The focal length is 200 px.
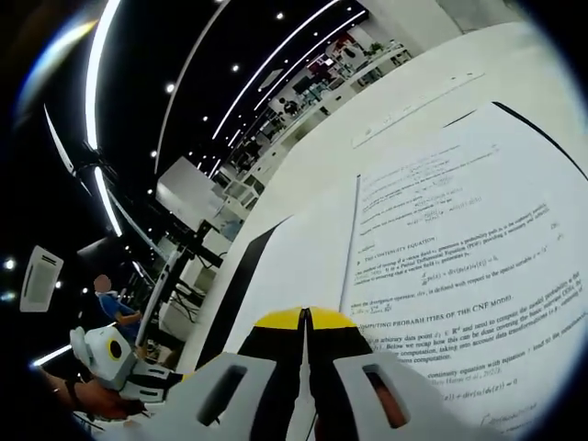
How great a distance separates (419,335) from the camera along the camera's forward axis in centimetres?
6.7

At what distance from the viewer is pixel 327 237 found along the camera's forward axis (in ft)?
0.619

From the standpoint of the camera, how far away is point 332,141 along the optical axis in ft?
1.492

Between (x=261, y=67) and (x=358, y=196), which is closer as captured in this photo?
(x=358, y=196)

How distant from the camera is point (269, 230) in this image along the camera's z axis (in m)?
0.371

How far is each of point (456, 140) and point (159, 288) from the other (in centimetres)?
56.1

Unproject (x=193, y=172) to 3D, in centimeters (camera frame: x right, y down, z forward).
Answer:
(-269.7, -131.3, 421.5)

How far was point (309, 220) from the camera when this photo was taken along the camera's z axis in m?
0.251

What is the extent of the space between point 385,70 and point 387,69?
0.054 m

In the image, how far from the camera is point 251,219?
0.580 metres

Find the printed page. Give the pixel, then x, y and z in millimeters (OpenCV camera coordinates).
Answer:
(459, 239), at (86, 8, 79)

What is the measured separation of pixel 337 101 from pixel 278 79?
425.0 centimetres

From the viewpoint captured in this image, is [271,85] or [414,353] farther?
[271,85]

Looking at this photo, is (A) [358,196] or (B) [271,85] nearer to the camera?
(A) [358,196]

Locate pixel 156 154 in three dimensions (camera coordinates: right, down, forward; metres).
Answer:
(-3.031, -1.467, 3.054)

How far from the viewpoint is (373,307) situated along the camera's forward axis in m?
0.100

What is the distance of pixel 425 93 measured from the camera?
0.743 ft

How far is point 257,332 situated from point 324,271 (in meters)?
0.091
